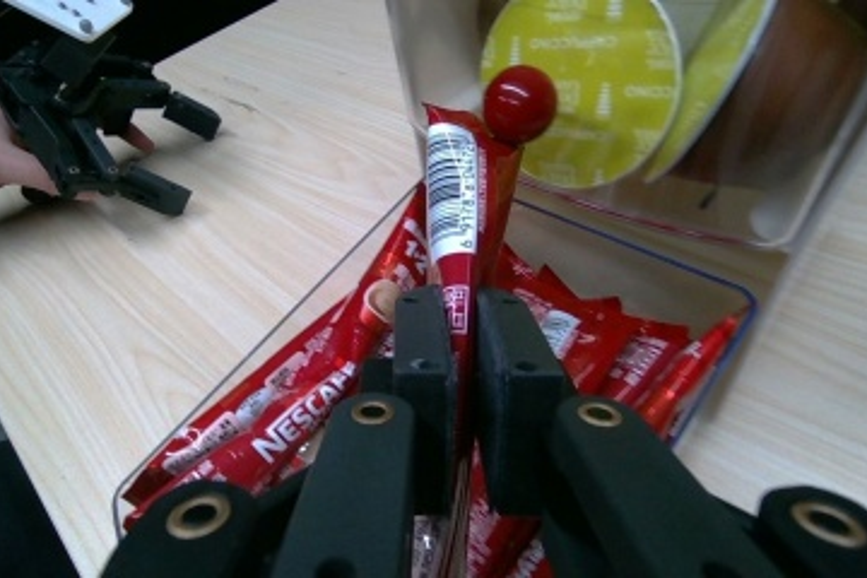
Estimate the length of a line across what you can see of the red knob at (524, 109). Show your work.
Actual size ~ 1.6 cm
Edge pixels: (493, 79), (543, 128)
Size in the image = sqrt((543 - 493)**2 + (128 - 79)**2) = 70 px
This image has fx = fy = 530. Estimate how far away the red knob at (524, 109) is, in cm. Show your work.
Depth = focal length * actual size / size in the image = 530 * 1.6 / 70 = 12.1 cm
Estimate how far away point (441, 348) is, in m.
0.078
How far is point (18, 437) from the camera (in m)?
0.256
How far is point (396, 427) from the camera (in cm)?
6.6
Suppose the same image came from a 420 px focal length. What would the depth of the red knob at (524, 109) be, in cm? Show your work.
Depth = focal length * actual size / size in the image = 420 * 1.6 / 70 = 9.6 cm
